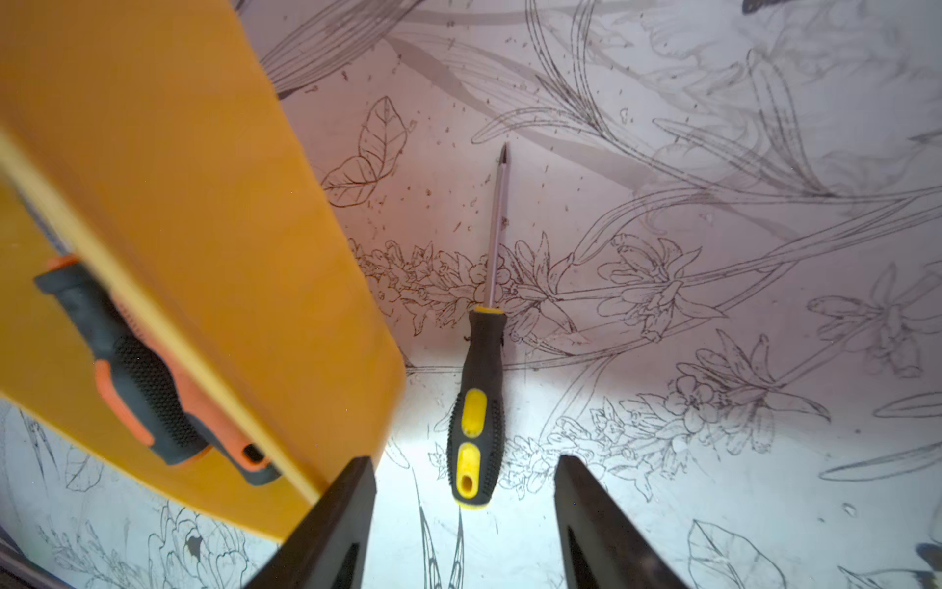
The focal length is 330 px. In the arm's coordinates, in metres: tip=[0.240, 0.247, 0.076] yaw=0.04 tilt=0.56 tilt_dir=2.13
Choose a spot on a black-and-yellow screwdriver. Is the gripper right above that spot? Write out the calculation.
Black-and-yellow screwdriver: pixel (476, 407)
Going straight down, the gripper lands at: (500, 415)
Offset right in the picture ≈ -0.010 m
Offset up in the picture ≈ 0.004 m
Picture right, in the arm's axes = (cos(yaw), sin(yaw)) = (cos(0.04), sin(0.04)) = (0.999, 0.040)
Picture up, in the arm's axes = (-sin(yaw), cos(yaw)) = (-0.040, 0.999)
Move = offset right × picture right + offset up × picture up = -0.010 × (0.999, 0.040) + 0.004 × (-0.040, 0.999) = (-0.010, 0.004) m
Target = tip + move = (0.240, 0.247) + (-0.010, 0.004) = (0.230, 0.251) m
Length of the move = √((-0.010)² + 0.004²) = 0.011 m
Lined up (within 0.02 m)? 0.011 < 0.02, so yes
